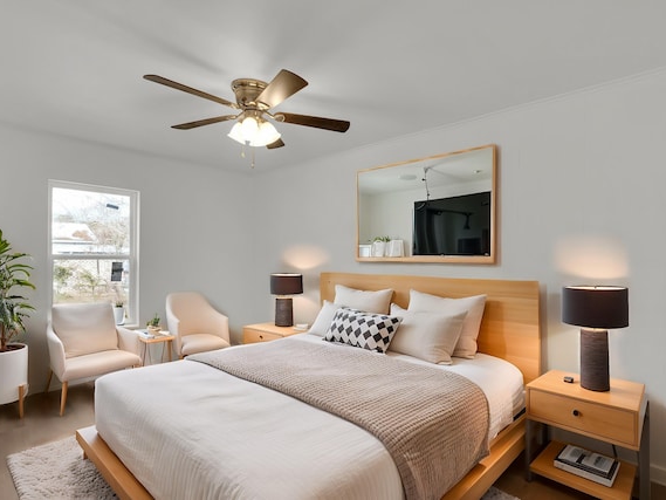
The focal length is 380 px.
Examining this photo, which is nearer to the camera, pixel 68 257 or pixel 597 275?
pixel 597 275

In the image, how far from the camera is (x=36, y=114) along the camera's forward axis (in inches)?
121

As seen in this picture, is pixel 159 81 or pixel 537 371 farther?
pixel 537 371

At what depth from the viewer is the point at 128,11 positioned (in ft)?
5.77

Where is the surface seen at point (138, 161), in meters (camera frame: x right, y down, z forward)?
(-2.14, -0.98, 4.19)

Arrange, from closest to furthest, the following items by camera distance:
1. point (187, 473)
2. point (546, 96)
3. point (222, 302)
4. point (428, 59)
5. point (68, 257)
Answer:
point (187, 473) → point (428, 59) → point (546, 96) → point (68, 257) → point (222, 302)

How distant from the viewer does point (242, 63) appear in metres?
2.19

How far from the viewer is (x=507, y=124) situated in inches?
114

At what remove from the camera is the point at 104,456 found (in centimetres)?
211

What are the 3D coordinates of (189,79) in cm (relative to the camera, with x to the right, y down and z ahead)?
(-91, -108, 239)

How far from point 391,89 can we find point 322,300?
2.38 metres

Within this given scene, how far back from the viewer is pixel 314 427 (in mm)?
1621

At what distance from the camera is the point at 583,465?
7.06 ft

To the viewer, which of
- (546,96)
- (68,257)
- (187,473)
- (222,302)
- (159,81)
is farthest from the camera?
(222,302)

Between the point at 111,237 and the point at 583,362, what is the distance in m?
4.43

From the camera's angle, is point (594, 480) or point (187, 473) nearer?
point (187, 473)

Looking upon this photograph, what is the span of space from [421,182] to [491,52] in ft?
4.64

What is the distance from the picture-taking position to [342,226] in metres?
4.10

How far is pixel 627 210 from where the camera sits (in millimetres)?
2369

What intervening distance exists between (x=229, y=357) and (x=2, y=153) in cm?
279

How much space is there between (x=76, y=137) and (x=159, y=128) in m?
0.98

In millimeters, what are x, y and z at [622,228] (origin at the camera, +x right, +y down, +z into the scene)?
(1864, -135, 2385)

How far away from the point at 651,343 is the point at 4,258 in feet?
16.4
